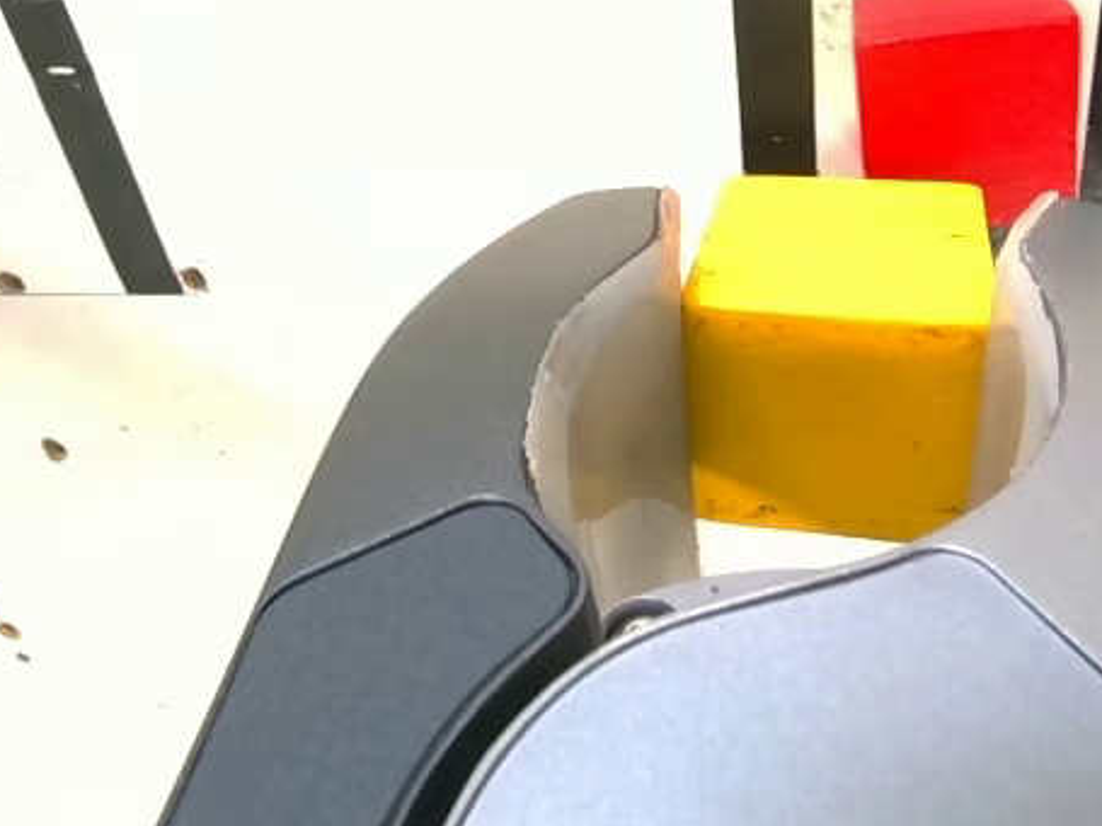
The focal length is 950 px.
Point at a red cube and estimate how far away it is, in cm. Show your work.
Pixel: (967, 66)
Edge pixels: (859, 111), (1077, 94)
Apparent span = √((1077 - 859)² + (111 - 94)²) = 219 px
Physical span ≈ 3.9 cm
Depth = focal length × physical span / apparent span = 950 × 3.9 / 219 = 16.9 cm
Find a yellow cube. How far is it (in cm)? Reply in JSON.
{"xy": [839, 461], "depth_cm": 12.1}
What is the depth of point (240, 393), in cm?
29.8
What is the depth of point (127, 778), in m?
0.43
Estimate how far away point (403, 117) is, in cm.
24.2
